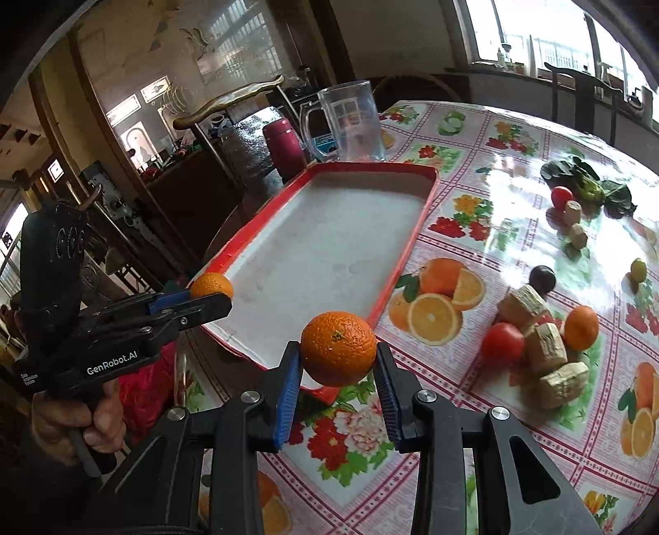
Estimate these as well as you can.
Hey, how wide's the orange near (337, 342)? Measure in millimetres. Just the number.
34
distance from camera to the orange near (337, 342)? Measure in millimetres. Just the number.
105
